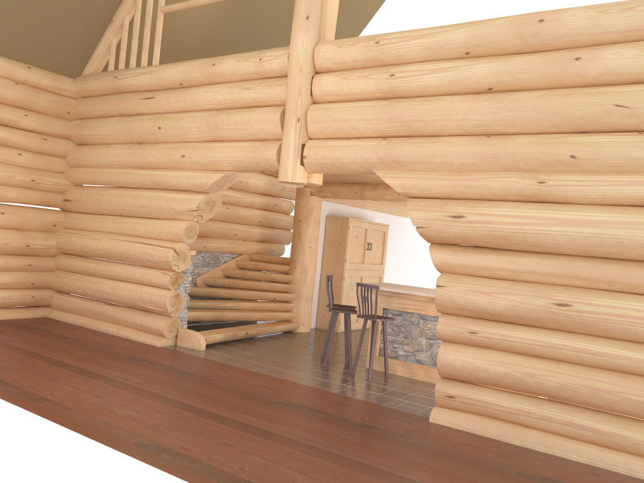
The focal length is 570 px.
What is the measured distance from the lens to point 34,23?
9.45 m

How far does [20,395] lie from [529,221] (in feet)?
17.9

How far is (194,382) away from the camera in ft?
22.9

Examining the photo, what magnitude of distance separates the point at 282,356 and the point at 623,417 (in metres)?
4.99

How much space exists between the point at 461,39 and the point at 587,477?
4636 mm

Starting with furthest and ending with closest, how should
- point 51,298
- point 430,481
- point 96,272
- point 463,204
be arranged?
1. point 51,298
2. point 96,272
3. point 463,204
4. point 430,481

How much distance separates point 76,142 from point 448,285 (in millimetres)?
7634

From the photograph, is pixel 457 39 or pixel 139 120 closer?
pixel 457 39

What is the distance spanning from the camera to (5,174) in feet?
31.6

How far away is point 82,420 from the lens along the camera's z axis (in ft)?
17.3

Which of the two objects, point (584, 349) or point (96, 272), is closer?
point (584, 349)

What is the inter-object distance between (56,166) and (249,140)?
4351mm

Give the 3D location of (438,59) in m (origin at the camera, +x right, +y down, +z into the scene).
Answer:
(1.37, -2.14, 6.73)

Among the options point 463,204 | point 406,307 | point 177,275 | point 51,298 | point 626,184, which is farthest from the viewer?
point 51,298

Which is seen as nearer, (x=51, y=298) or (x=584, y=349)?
(x=584, y=349)

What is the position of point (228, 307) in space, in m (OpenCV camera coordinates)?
(-1.73, 1.23, 10.66)

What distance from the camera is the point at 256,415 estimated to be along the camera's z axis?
5.92 meters

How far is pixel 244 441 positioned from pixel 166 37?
8.60 m

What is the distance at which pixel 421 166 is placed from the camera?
666 centimetres

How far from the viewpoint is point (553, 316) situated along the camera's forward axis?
18.7 feet

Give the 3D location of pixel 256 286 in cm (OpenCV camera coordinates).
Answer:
(-130, 89, 1142)

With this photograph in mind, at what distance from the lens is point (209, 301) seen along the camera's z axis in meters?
10.5

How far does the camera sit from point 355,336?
1167 cm
